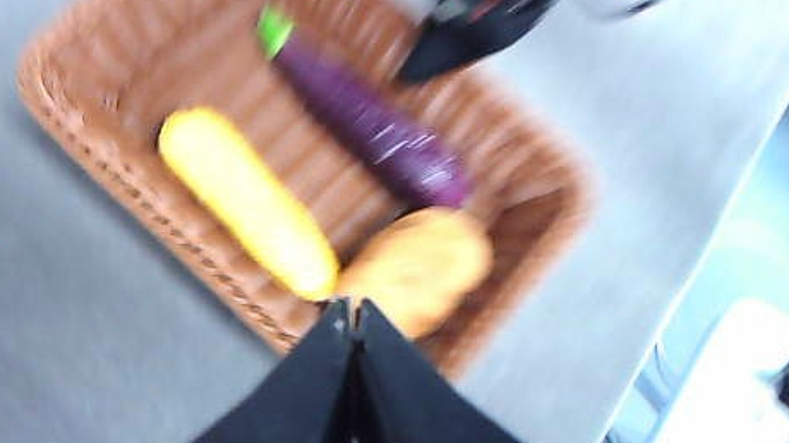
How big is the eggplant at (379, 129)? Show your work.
Physical span ≈ 21.9 cm
Endpoints: (261, 15), (458, 206)
Span in pixels = √((458 - 261)² + (206 - 15)²) = 274 px
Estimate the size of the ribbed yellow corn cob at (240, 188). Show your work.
Physical span ≈ 16.6 cm
Endpoints: (171, 114), (333, 287)
Span in pixels = √((333 - 171)² + (287 - 114)²) = 237 px
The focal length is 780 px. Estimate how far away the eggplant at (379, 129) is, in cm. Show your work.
Depth = focal length · physical span / span in pixels = 780 · 21.9 / 274 = 62.3 cm
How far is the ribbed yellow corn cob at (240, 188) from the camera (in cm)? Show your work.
Depth = focal length · physical span / span in pixels = 780 · 16.6 / 237 = 54.6 cm
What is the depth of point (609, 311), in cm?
58.4
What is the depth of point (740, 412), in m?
0.566
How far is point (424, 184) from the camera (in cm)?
56.0
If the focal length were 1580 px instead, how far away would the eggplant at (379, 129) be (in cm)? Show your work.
Depth = focal length · physical span / span in pixels = 1580 · 21.9 / 274 = 126.3 cm
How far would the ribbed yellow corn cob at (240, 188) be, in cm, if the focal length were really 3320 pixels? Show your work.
Depth = focal length · physical span / span in pixels = 3320 · 16.6 / 237 = 232.5 cm
